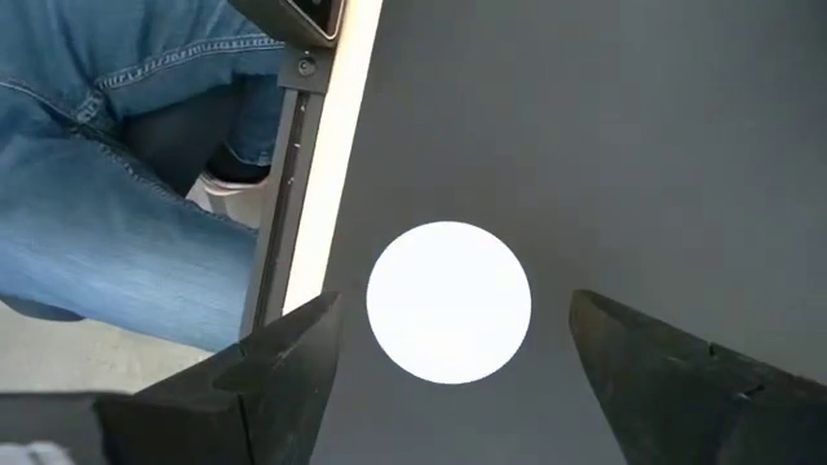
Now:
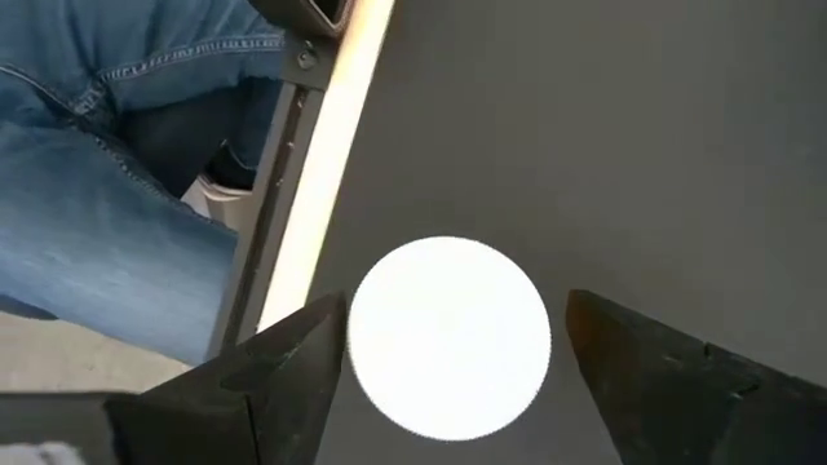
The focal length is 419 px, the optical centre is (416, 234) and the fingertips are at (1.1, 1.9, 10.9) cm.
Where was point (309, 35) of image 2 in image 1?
[307, 46]
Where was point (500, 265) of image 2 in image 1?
[494, 246]
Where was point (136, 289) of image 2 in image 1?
[154, 285]
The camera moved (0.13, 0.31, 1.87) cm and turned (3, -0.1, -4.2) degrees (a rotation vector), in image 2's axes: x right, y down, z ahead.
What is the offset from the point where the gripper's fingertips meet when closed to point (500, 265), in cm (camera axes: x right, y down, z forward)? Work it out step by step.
Same point in image 1: (494, 246)
Lens distortion: small
With the camera's turn undone = (494, 246) rotated by (-3, 0.1, 4.2) degrees = (493, 274)
Parallax in y = 274 - 265 = 9 px, too small to triangulate
Depth ≈ 9.5 cm
Right of the camera = (x - centre x) * depth / focal length = (500 - 416) * 9.5 / 419 = 1.9 cm
Down from the camera = (y - centre y) * depth / focal length = (265 - 234) * 9.5 / 419 = 0.7 cm
Offset = (right, down, depth) - fingertips = (1.9, 0.7, 9.5) - (1.1, 1.9, 10.9) = (0.8, -1.2, -1.4) cm
Would the fingertips close on that exact spot? maybe
